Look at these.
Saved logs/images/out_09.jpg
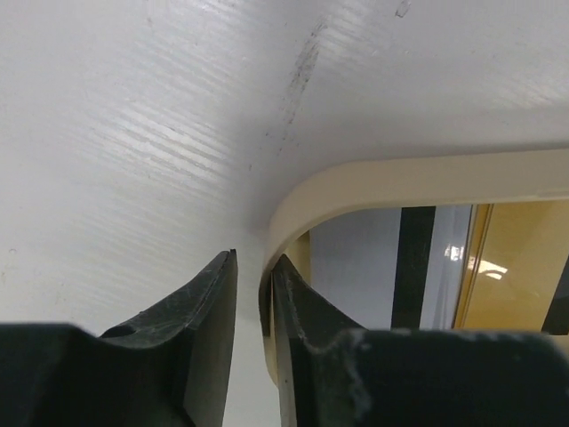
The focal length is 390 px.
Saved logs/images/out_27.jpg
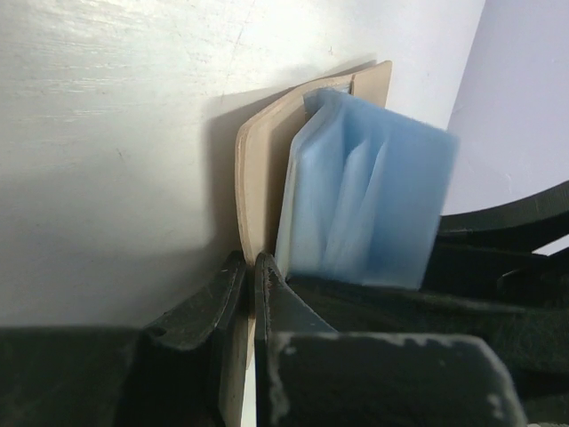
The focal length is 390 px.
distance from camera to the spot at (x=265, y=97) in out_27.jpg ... 14.0 cm.
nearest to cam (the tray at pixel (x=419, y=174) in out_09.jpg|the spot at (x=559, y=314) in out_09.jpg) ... The tray at pixel (x=419, y=174) in out_09.jpg.
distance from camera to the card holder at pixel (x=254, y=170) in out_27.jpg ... 13.3 cm.
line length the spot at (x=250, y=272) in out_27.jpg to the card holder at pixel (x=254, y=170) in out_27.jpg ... 3.5 cm.
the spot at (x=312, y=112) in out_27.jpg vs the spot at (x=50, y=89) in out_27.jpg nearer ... The spot at (x=50, y=89) in out_27.jpg.
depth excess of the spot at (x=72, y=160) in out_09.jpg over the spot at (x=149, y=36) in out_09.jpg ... 2.1 cm.
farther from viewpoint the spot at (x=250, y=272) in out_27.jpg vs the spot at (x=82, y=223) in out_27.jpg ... The spot at (x=250, y=272) in out_27.jpg.
